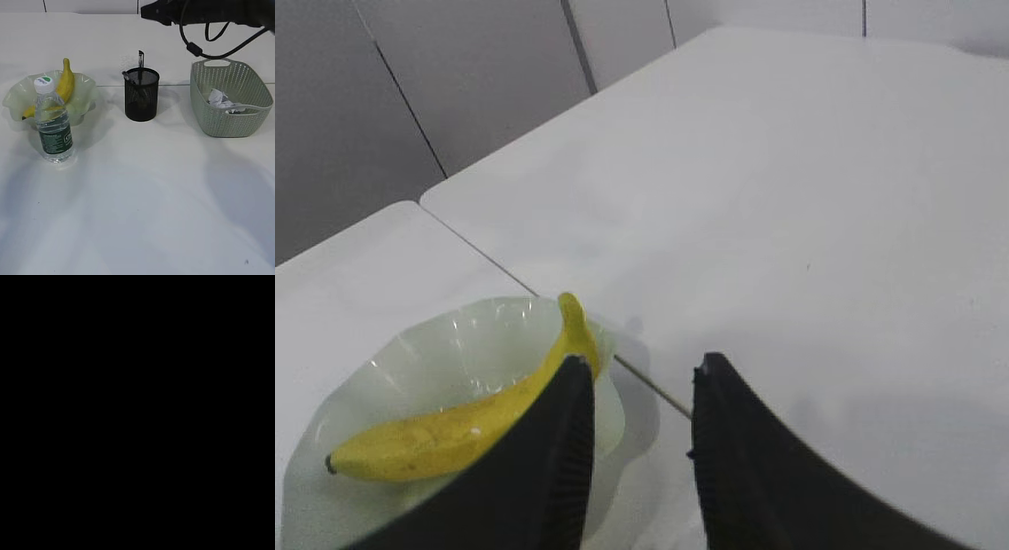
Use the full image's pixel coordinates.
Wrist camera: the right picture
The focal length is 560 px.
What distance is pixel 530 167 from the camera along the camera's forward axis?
76.8 cm

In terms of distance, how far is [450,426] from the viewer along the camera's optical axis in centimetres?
38.8

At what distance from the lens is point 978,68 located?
2.206 ft

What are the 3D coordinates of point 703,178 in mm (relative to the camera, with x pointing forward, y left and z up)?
(632, -66, 83)

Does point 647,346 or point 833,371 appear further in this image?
point 647,346

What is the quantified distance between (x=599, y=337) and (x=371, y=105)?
3.527 feet

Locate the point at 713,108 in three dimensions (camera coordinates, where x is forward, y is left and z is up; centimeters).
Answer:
(77.2, -9.3, 19.9)

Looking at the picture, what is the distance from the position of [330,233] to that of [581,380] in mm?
1340

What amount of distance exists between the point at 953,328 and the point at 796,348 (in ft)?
0.351

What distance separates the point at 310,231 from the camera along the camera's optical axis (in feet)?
4.015

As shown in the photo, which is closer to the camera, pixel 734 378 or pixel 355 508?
pixel 734 378

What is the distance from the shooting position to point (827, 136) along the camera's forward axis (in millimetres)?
637

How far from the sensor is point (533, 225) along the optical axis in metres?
0.645

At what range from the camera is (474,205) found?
723 mm

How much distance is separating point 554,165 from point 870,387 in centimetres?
51.0

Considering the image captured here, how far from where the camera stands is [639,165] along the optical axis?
69.7 centimetres

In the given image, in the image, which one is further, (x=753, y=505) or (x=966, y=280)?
(x=966, y=280)
